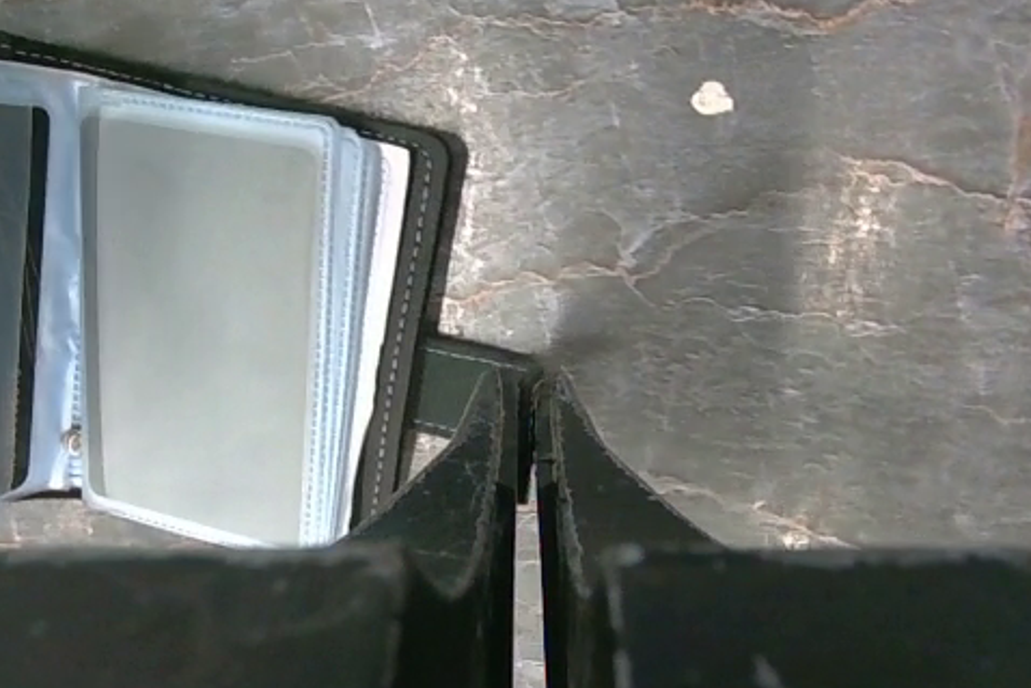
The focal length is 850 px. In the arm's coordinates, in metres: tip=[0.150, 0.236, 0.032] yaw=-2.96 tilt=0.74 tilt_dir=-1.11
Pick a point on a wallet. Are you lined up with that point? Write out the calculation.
Wallet: at (147, 287)
Spot straight below the gripper: (556, 363)
Offset right in the picture ≈ -0.087 m
Offset up in the picture ≈ 0.015 m
Picture right, in the arm's axes = (cos(yaw), sin(yaw)) = (cos(-2.96), sin(-2.96)) = (-0.984, -0.181)
Picture up, in the arm's axes = (-sin(yaw), cos(yaw)) = (0.181, -0.984)
Move = offset right × picture right + offset up × picture up = -0.087 × (-0.984, -0.181) + 0.015 × (0.181, -0.984) = (0.088, 0.001) m
New position = tip + move = (0.150, 0.236) + (0.088, 0.001) = (0.238, 0.237) m
Distance to move = √(0.088² + 0.001²) = 0.088 m
Lined up (within 0.02 m)? 0.088 ≥ 0.02, so no
